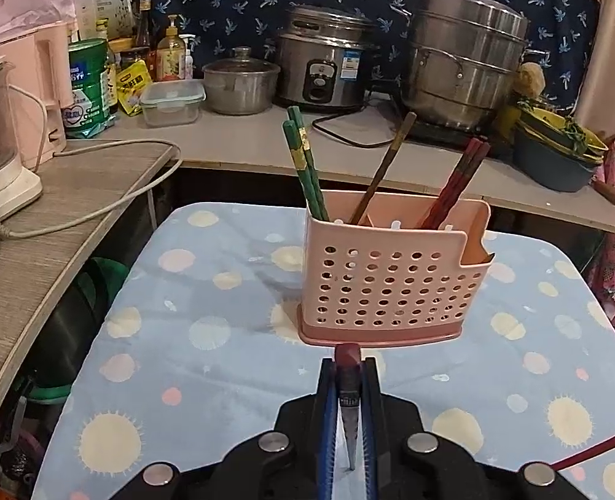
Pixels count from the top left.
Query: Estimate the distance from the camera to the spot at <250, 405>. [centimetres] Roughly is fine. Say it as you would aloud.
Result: thirty-two centimetres
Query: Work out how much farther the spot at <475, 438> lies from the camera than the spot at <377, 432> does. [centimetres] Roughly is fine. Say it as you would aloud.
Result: twenty-one centimetres
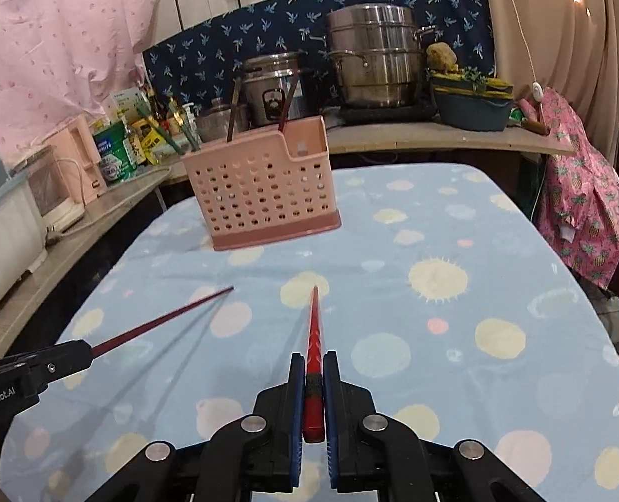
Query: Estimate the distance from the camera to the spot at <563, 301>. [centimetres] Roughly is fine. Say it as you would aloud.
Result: twenty-three centimetres
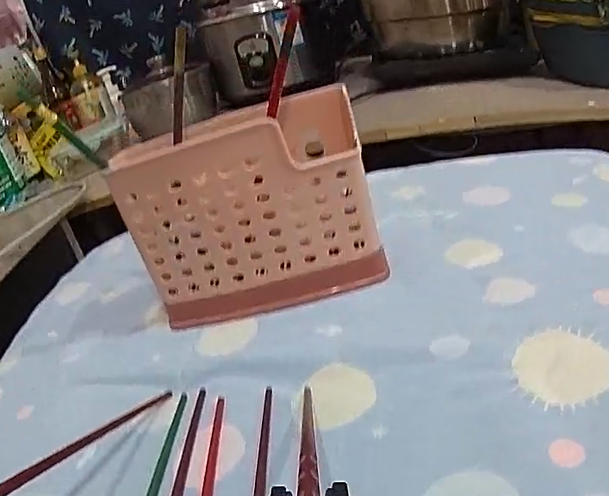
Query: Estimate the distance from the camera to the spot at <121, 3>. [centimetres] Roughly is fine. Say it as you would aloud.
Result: one hundred twenty-one centimetres
